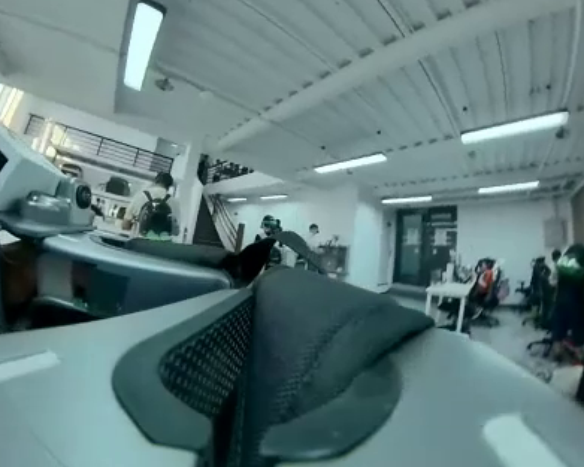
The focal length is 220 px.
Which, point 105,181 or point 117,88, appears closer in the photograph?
point 117,88

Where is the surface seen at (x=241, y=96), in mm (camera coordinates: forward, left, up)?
(2451, 624, 1735)

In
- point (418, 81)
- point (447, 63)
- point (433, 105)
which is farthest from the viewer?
point (433, 105)

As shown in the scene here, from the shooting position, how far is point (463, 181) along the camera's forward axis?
4.432 meters

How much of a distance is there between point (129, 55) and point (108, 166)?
1.829 meters

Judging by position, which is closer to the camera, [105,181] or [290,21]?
[290,21]

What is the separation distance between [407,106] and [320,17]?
63.91 inches

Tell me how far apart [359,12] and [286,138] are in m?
2.455

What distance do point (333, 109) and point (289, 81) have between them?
76.8 cm

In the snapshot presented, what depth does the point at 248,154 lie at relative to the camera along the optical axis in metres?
4.403

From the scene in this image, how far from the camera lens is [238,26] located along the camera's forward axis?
1359mm

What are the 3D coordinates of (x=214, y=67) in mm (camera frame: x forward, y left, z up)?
(1910, 822, 1780)

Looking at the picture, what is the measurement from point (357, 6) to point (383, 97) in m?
1.255

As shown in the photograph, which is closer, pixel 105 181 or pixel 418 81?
pixel 418 81

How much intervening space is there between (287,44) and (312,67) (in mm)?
404

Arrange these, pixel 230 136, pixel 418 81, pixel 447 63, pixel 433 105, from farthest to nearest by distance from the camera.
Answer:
pixel 230 136 → pixel 433 105 → pixel 418 81 → pixel 447 63

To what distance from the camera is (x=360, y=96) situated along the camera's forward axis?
89.75 inches

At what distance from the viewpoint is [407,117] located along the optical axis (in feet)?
8.475

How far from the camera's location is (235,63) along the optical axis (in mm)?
1846

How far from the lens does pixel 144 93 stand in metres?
2.279

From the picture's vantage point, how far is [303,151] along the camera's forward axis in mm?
4045

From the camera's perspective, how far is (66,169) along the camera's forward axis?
6.631 ft

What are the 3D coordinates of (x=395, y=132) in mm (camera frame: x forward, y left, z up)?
(3026, -1584, 1440)
